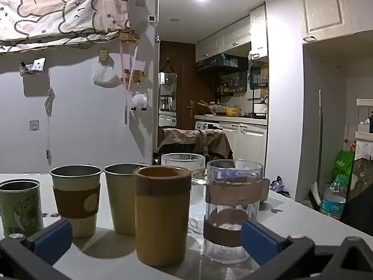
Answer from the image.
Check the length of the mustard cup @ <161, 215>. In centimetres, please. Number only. 13.3
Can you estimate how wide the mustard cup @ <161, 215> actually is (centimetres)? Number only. 6.5
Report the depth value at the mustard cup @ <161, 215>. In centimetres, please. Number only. 29.5
